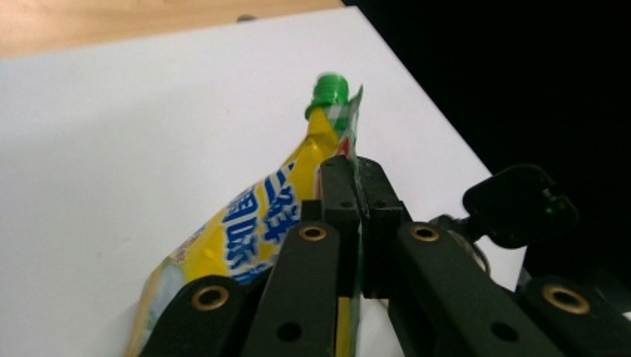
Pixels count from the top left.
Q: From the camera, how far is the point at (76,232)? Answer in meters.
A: 0.212m
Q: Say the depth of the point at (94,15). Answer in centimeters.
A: 31.4cm
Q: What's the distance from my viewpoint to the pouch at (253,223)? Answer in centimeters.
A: 13.8cm
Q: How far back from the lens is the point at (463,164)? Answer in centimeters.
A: 53.3cm
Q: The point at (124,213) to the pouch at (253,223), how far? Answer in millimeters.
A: 148mm
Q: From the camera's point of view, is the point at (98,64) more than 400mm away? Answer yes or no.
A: No
